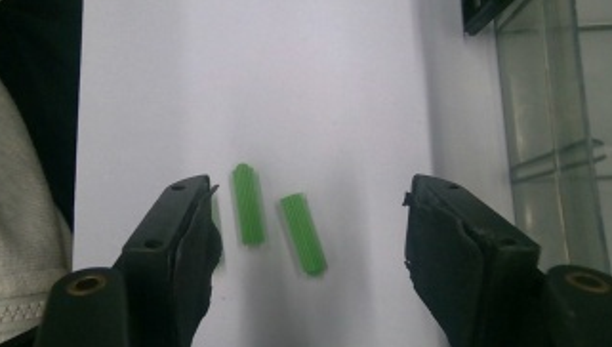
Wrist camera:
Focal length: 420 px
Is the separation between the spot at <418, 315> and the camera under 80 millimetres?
No.

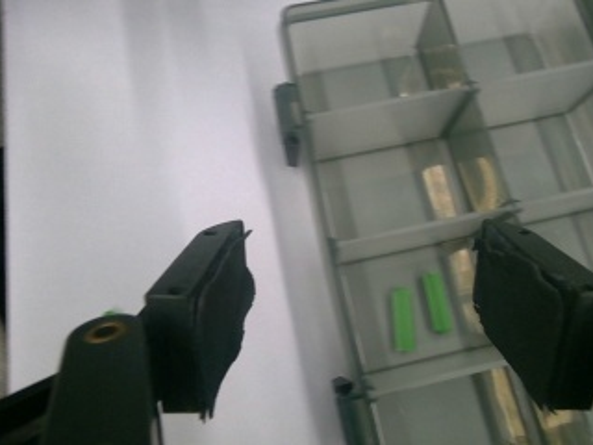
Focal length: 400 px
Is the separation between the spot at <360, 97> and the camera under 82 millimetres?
No.

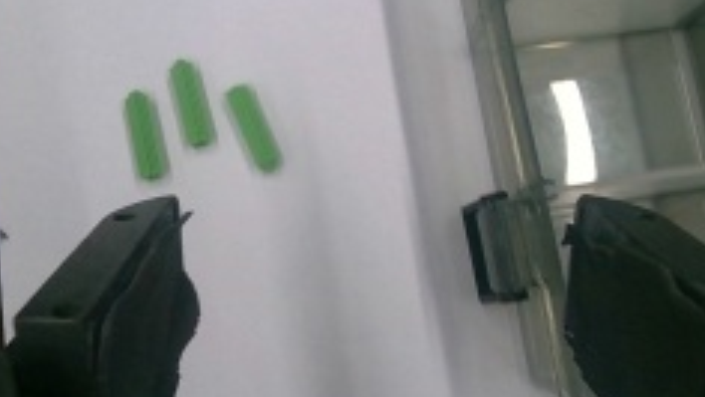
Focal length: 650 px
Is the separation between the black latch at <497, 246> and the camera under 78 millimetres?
No.

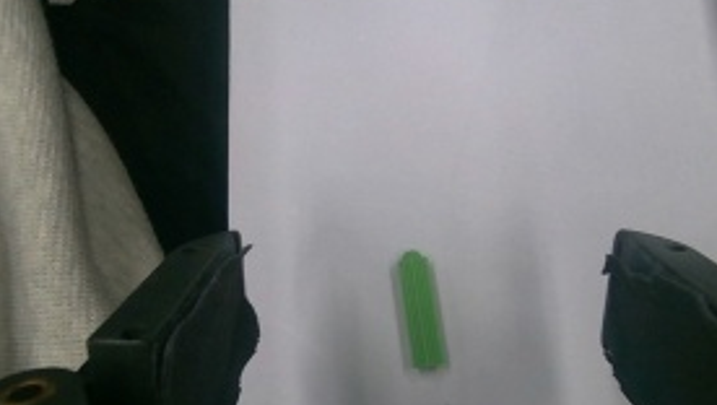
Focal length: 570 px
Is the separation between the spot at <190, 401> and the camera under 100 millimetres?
Yes.

